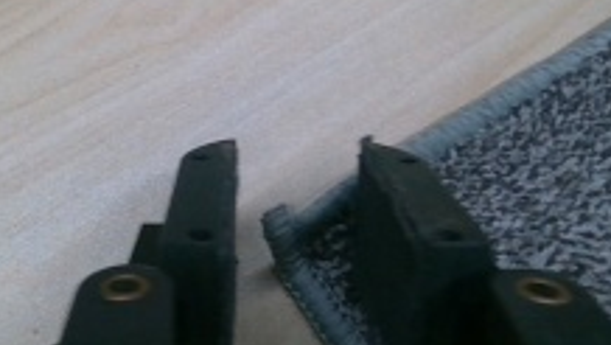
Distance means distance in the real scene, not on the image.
Report the point-to-point distance between the spot at pixel (455, 206) and the spot at pixel (427, 133).
about 4.8 cm
Does the gap between the lens and the spot at pixel (149, 284) exceed 4 cm? True or false?
true
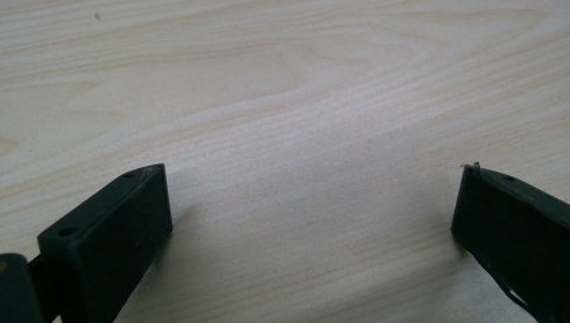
Report the point-to-point distance between the spot at pixel (514, 183) and the spot at pixel (402, 202).
about 3.5 cm
Does the gap between the lens and the spot at pixel (370, 84) exceed 5.5 cm? True or false?
true
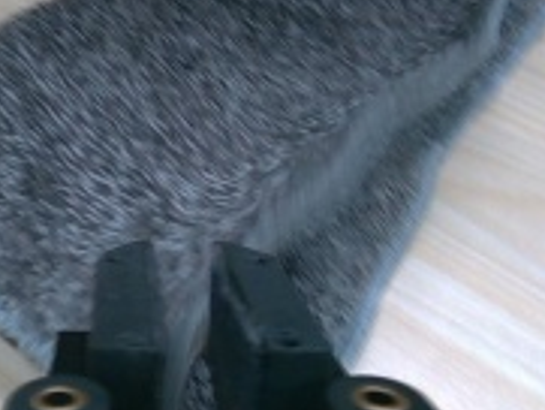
Report the point-to-point distance between the spot at pixel (347, 257) and the spot at pixel (46, 269).
about 8.3 cm
Does the gap between the lens and the spot at pixel (127, 58) exceed 39 cm? True or false?
false
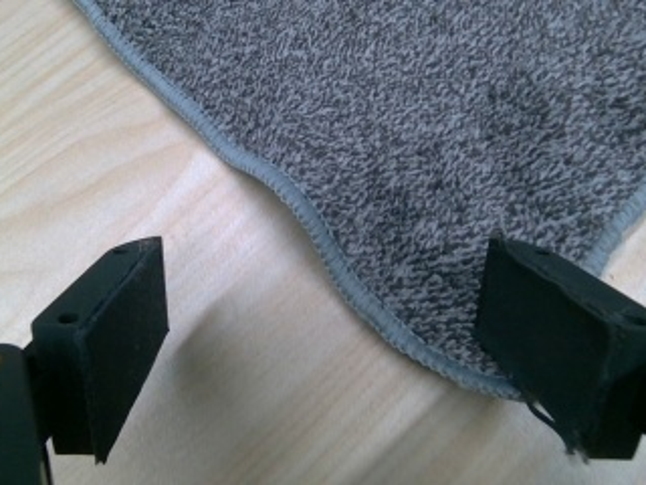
Report the point-to-point distance between the spot at pixel (91, 245) and the spot at pixel (640, 283).
about 14.3 cm
Does the gap between the lens and the spot at pixel (640, 283) exceed 15 cm? True or false?
false
